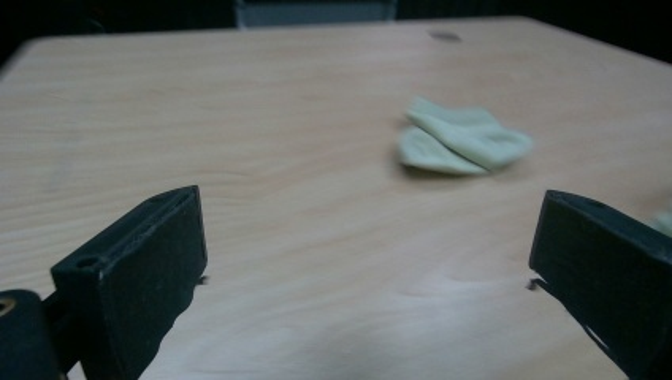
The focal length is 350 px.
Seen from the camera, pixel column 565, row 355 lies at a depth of 14.7 cm.
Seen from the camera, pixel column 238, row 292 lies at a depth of 16.3 cm.
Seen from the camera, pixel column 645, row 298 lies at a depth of 6.2 cm.
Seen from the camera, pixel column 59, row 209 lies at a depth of 19.9 cm.
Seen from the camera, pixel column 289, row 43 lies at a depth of 47.6 cm.
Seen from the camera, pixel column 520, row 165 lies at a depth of 26.1 cm.
